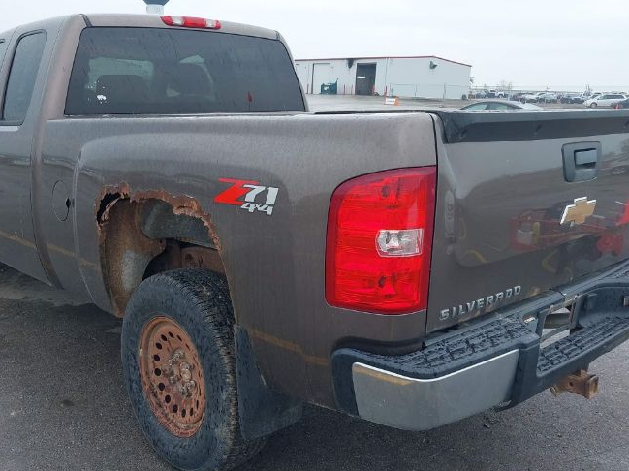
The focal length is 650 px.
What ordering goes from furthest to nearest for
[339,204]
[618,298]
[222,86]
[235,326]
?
[222,86] → [618,298] → [235,326] → [339,204]

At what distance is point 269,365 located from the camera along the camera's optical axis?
2.33 meters

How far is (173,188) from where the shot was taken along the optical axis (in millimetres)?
2553

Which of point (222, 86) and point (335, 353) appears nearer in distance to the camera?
point (335, 353)

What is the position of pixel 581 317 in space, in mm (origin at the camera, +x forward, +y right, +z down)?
(2774, 1115, 344)

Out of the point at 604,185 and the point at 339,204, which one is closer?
the point at 339,204

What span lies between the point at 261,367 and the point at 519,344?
90cm

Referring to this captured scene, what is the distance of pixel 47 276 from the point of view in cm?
366

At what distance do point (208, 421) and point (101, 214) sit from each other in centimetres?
112

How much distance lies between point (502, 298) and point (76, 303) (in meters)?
3.75

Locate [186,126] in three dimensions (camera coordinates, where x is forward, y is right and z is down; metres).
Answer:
(2.58, -0.52, -0.44)

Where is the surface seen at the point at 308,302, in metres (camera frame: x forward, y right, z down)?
(2.12, -0.02, 0.22)

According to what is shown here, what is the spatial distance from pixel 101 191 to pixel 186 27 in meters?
1.52

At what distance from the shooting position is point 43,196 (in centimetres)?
336

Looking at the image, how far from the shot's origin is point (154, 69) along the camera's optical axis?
377 centimetres

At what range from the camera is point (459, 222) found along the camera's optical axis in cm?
208

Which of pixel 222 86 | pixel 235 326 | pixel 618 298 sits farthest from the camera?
pixel 222 86

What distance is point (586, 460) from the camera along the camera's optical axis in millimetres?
3041

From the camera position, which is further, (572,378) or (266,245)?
(572,378)

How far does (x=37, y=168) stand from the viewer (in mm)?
3368

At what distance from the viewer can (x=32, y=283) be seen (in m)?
5.56

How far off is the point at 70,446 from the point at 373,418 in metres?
1.67

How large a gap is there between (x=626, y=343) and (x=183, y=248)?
3184 mm
